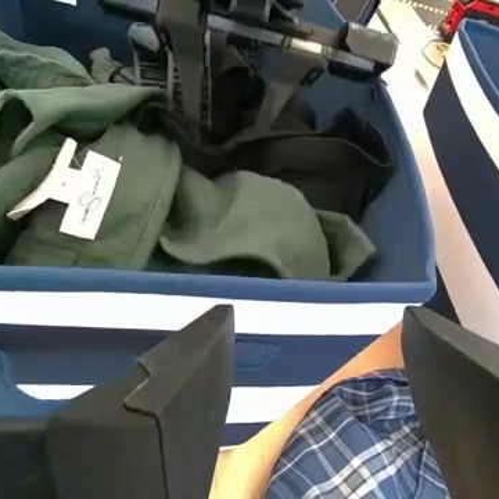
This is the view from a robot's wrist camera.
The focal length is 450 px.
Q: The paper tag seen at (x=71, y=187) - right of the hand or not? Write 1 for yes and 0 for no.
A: 0
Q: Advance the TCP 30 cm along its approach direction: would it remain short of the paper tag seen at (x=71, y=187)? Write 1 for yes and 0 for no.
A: 0
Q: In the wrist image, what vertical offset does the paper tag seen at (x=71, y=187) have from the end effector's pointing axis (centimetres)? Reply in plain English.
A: Shift 0.6 cm up to line up.
